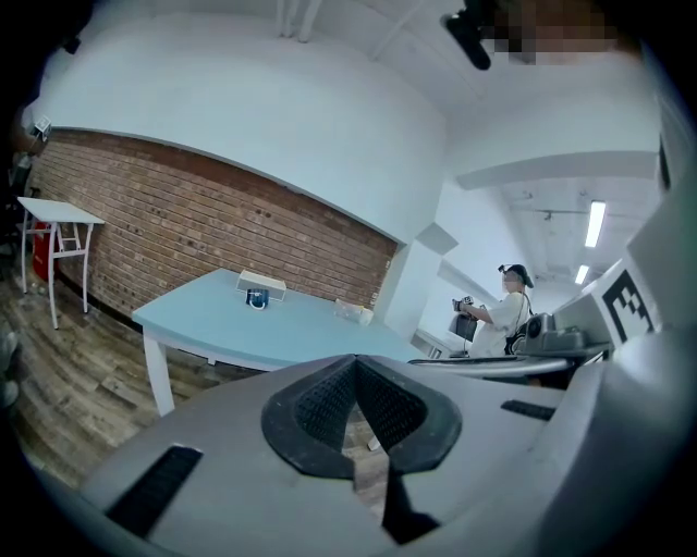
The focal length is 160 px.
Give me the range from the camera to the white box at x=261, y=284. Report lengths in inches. 29.8 in
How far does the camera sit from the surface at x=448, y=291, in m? 1.864 m
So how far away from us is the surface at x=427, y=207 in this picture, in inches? 47.3 in
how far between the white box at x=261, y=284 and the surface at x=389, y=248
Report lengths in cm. 105.4 cm
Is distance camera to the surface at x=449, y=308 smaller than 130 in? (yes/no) yes
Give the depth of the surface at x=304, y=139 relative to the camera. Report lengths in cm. 85.8 cm
